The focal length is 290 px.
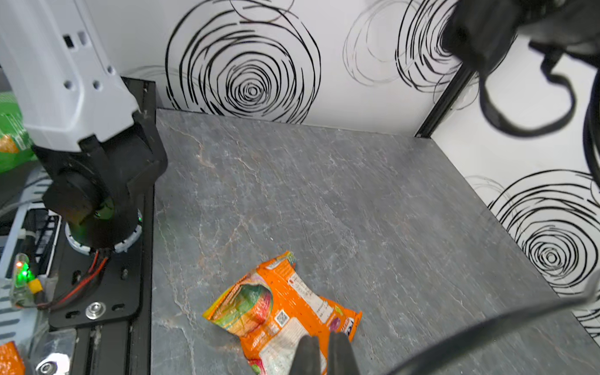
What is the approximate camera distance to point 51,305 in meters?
0.282

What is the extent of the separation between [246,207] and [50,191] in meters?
0.228

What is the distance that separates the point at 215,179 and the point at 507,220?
0.679m

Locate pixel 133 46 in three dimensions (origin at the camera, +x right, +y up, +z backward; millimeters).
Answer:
(-284, 226, -518)

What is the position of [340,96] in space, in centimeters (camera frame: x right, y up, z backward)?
(10.1, 21.1, -70.8)

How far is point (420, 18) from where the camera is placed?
0.625m

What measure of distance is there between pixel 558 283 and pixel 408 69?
56.0cm

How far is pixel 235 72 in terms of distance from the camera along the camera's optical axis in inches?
23.50

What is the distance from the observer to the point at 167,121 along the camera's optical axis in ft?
1.686

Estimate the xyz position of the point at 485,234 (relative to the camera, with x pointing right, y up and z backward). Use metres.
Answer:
(0.400, -0.096, -0.603)

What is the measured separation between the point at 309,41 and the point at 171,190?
0.385m

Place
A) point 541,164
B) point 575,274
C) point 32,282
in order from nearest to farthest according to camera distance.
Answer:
point 32,282 < point 575,274 < point 541,164

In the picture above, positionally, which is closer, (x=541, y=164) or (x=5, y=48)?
(x=5, y=48)

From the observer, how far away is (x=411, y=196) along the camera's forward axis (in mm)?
605

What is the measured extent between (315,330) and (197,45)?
492 mm

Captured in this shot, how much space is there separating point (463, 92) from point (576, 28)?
0.804 m

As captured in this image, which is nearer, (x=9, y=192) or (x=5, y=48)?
(x=5, y=48)

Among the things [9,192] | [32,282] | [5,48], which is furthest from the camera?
[9,192]

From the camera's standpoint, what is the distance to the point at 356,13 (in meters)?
0.579

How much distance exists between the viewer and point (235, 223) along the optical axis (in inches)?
16.69

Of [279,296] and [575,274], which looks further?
[575,274]

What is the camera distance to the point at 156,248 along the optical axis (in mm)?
365

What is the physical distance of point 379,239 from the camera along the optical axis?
49.2 centimetres
